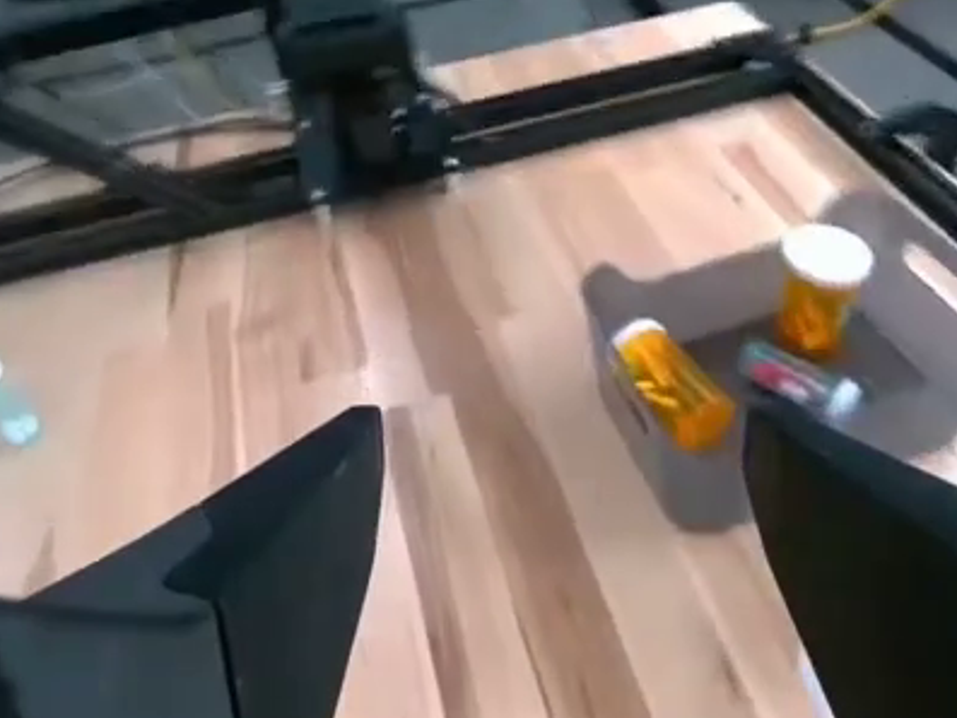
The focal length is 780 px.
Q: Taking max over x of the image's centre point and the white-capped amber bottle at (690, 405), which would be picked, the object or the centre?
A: the object
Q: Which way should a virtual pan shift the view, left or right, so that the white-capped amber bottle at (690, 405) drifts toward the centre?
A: right
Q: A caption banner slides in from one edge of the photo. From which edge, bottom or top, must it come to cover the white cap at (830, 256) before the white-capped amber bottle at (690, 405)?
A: top
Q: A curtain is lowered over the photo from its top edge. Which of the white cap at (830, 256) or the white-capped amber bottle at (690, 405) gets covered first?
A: the white cap
